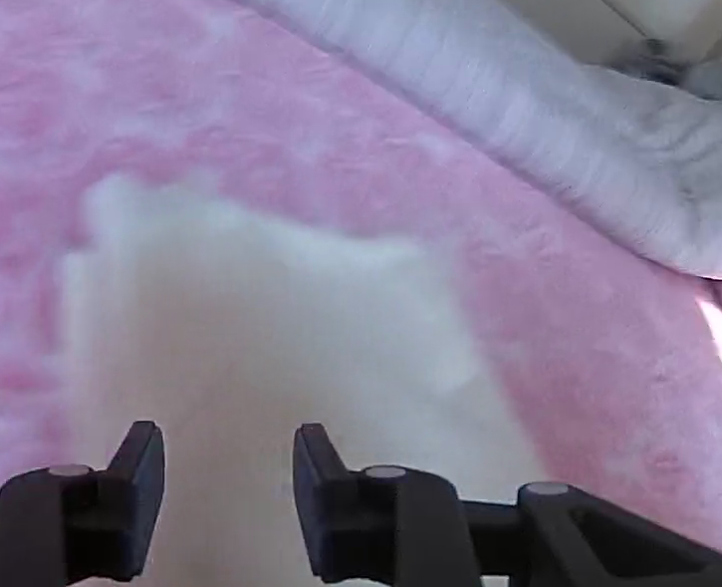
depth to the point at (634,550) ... 8.4 cm
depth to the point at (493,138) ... 88.3 cm
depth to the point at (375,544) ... 10.2 cm
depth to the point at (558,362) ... 62.0 cm
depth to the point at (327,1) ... 79.0 cm
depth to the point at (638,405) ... 66.4 cm
